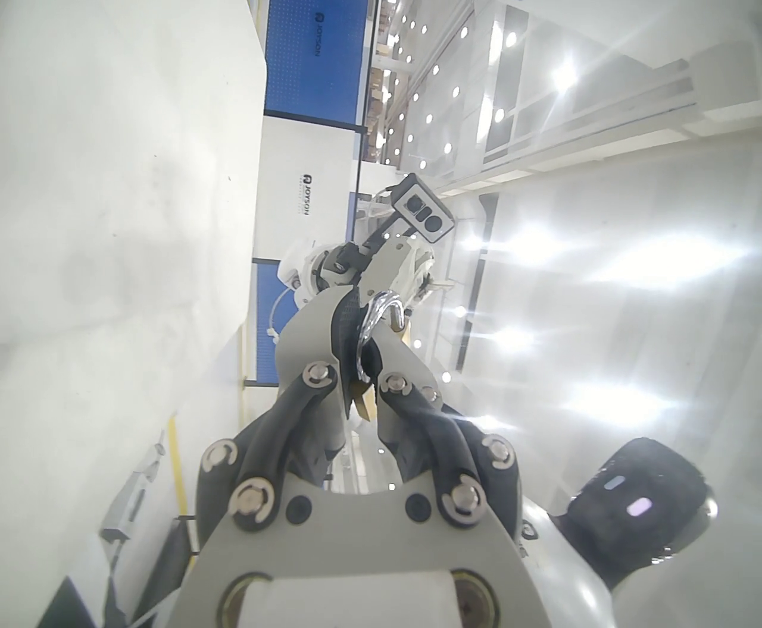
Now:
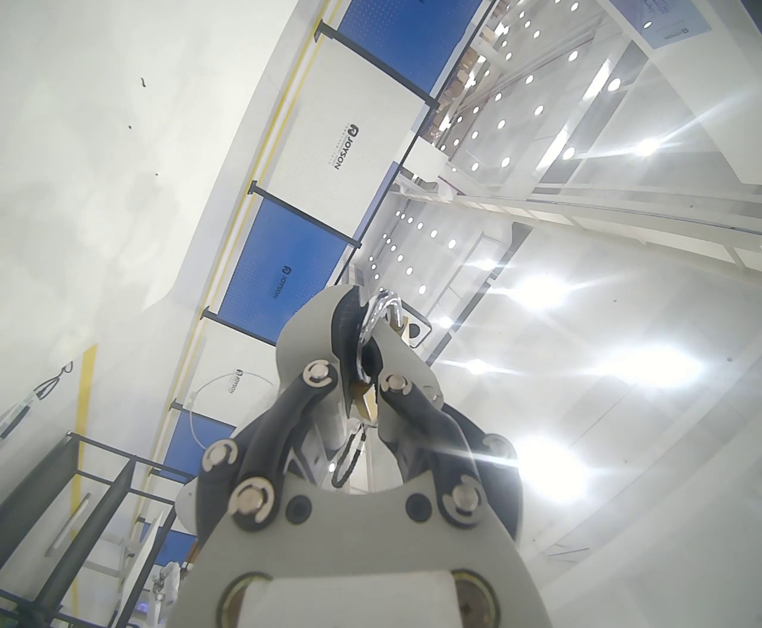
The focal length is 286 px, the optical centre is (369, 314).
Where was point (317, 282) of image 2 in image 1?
hidden
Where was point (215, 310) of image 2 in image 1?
[253, 377]
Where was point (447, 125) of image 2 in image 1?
[383, 140]
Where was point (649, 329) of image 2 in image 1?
[644, 231]
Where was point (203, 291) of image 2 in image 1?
[237, 365]
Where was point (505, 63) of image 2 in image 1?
[408, 67]
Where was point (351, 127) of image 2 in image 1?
[305, 177]
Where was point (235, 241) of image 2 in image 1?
[249, 309]
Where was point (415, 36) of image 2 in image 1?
[328, 85]
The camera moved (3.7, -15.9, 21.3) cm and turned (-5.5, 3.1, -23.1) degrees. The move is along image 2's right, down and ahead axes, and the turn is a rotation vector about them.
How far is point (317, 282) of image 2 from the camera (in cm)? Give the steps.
Match in image 1: hidden, so can't triangulate
Depth ≈ 322.8 cm
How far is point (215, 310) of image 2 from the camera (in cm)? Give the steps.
Match in image 1: (253, 377)
Lens distortion: small
Without the rotation = (253, 377) rotated by (5.5, -3.1, 23.1) degrees = (226, 297)
Disparity in y = 297 − 310 = -13 px
Pixels from centre = 297 − 314 = -17 px
Depth = (focal length × move down − pixels from centre × move ahead) ÷ disparity = (286 × (-15.9) − (-17) × 21.3) ÷ (-13) = (-4547.4 − (-362.1)) ÷ (-13) = -4185.3 ÷ (-13) = 321.9 cm
